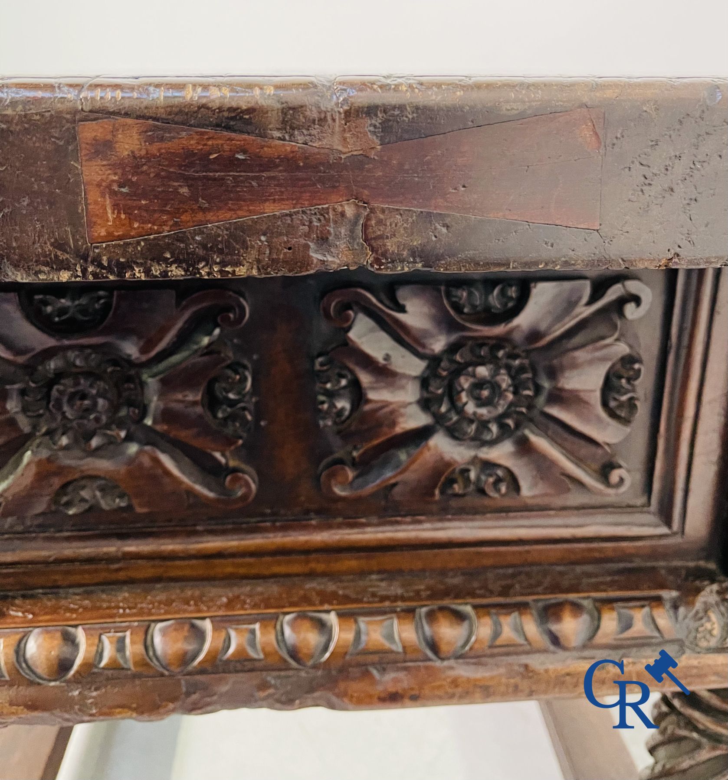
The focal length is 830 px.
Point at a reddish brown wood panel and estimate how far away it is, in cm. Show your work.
Location: (313, 175)
Edges: (86, 179), (598, 167)
Span in pixels = sqrt((598 - 86)^2 + (179 - 167)^2) = 512 px
Actual span: about 17.3 cm
Depth = focal length * actual span / span in pixels = 830 * 17.3 / 512 = 28.0 cm
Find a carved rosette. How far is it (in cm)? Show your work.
Location: (486, 389)
Edges: (319, 408), (641, 370)
Span in pixels = sqrt((641 - 319)^2 + (408 - 370)^2) = 324 px
Actual span: about 13.9 cm
Depth = focal length * actual span / span in pixels = 830 * 13.9 / 324 = 35.6 cm
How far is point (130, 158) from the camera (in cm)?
27.6
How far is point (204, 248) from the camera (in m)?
0.283
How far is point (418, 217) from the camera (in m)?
0.285
